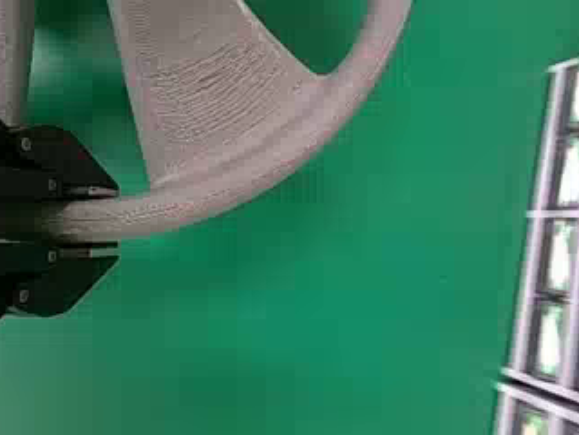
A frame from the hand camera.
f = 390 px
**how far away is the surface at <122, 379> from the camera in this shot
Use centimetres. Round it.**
Looks like 24 centimetres.

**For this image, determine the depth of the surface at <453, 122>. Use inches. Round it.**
That's 14 inches.

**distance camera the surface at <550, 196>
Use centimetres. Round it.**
It's roughly 39 centimetres from the lens.

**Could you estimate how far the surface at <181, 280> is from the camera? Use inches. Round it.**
The depth is 10 inches.

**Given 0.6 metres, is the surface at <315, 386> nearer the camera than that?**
Yes.

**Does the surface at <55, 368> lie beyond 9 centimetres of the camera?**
Yes.

